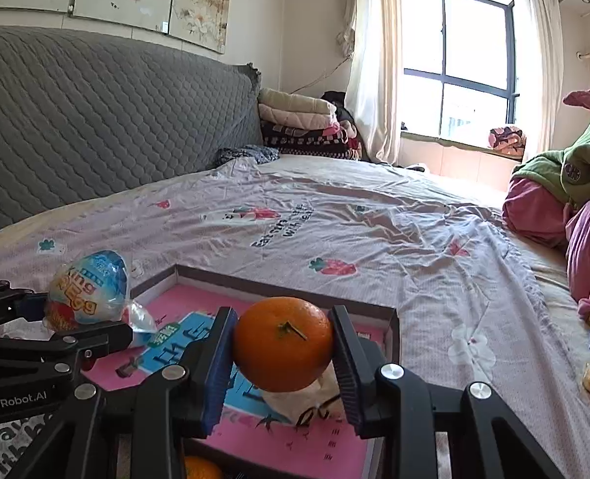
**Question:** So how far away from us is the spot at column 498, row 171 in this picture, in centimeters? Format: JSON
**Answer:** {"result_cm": 238.0}

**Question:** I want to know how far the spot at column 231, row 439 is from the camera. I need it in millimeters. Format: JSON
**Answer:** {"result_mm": 187}

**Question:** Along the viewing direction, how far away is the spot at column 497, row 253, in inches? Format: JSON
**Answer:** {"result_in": 20.4}

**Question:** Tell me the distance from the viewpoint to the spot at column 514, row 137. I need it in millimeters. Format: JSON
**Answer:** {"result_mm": 2207}

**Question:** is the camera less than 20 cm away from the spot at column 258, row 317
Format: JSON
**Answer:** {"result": true}

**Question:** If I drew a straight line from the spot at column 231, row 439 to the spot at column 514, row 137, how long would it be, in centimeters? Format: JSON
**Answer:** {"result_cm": 315.8}

